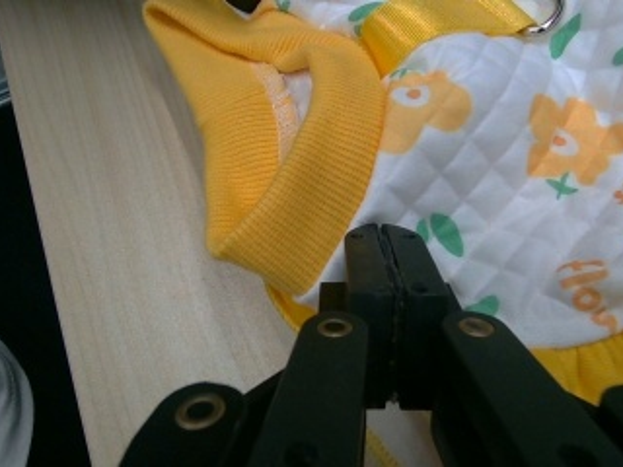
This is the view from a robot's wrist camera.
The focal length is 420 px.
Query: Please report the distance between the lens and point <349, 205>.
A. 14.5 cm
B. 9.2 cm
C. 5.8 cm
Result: B
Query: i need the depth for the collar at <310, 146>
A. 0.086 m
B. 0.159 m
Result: A
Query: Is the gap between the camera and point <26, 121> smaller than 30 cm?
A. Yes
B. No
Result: A
